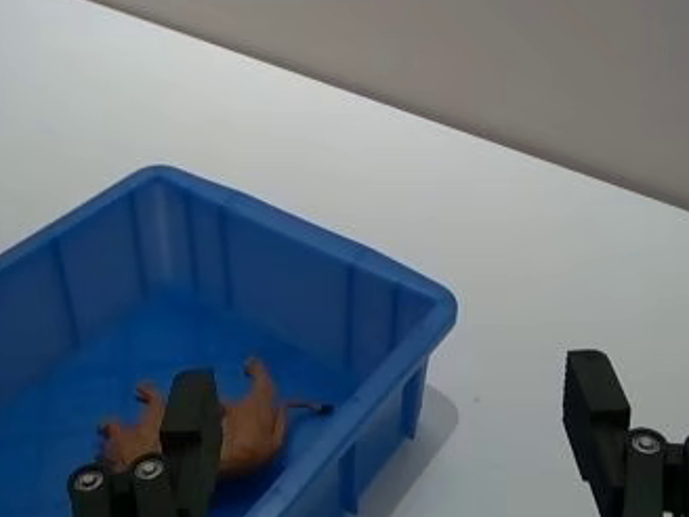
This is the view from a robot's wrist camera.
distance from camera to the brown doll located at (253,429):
13.7 inches
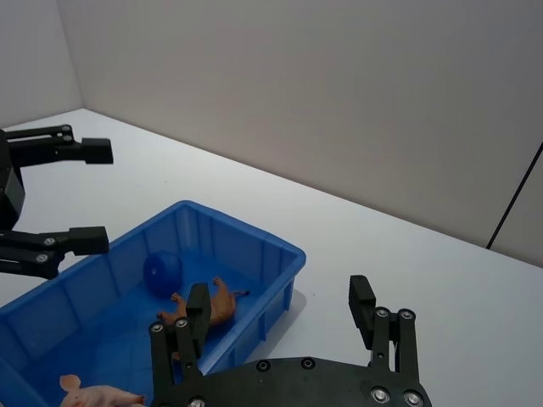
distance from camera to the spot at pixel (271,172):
25.3 inches
